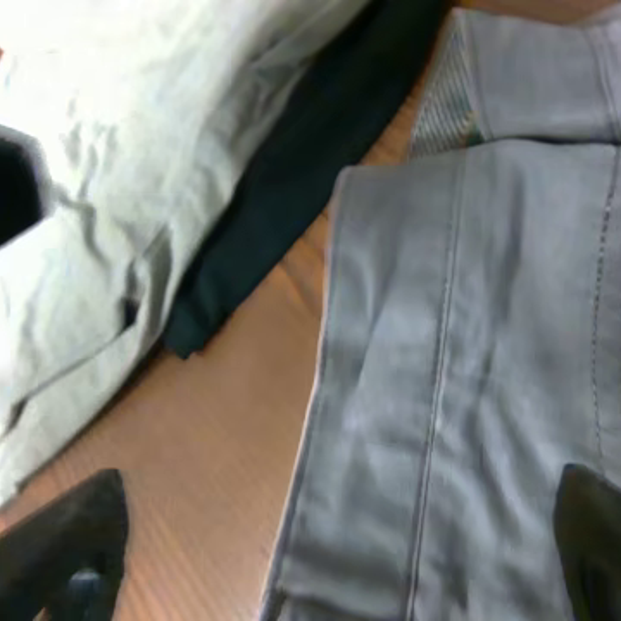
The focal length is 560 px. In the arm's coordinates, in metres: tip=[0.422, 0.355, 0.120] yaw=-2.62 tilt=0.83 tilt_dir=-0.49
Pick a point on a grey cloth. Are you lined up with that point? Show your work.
Grey cloth: pixel (611, 294)
Going straight down, the gripper lands at: (465, 490)
Offset right in the picture ≈ 0.042 m
Offset up in the picture ≈ 0.049 m
Picture right, in the arm's axes = (cos(yaw), sin(yaw)) = (cos(-2.62), sin(-2.62)) = (-0.867, -0.498)
Picture up, in the arm's axes = (-sin(yaw), cos(yaw)) = (0.498, -0.867)
Move = offset right × picture right + offset up × picture up = 0.042 × (-0.867, -0.498) + 0.049 × (0.498, -0.867) = (-0.012, -0.063) m
New position = tip + move = (0.422, 0.355) + (-0.012, -0.063) = (0.410, 0.292) m
Distance to move = √((-0.012)² + (-0.063)²) = 0.064 m
Lined up (within 0.02 m)? 0.064 ≥ 0.02, so no
